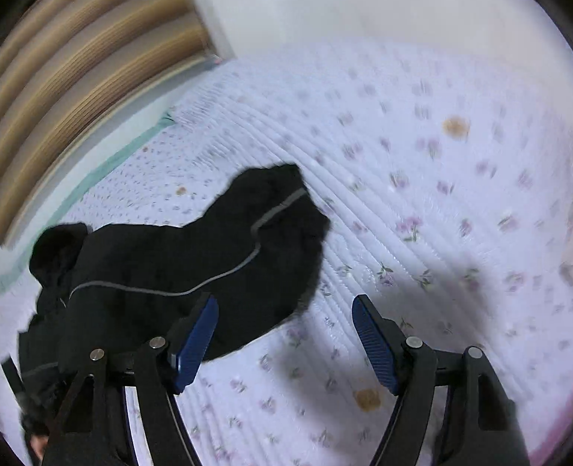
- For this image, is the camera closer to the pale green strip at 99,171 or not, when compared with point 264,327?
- no
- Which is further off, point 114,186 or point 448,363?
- point 114,186
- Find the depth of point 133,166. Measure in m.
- around 0.574 m
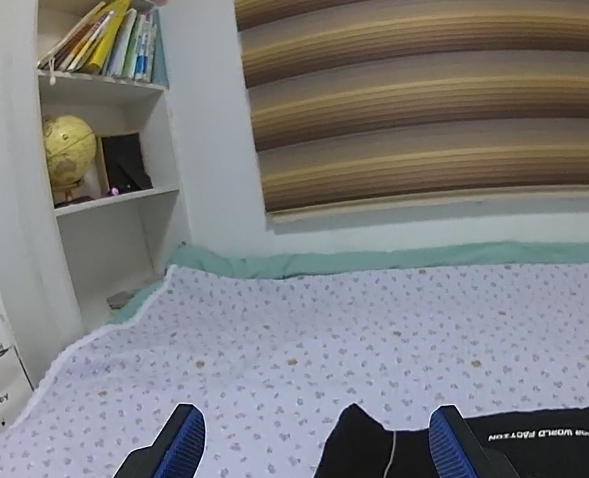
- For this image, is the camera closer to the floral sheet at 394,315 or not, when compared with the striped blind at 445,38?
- yes
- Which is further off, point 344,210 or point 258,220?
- point 258,220
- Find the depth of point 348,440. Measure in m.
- around 0.437 m
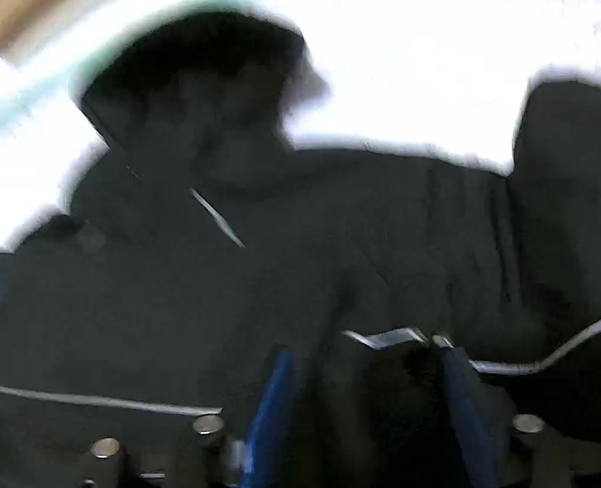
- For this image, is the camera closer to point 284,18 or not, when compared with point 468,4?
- no
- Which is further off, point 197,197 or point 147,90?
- point 147,90
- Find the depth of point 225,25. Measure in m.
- around 0.281 m
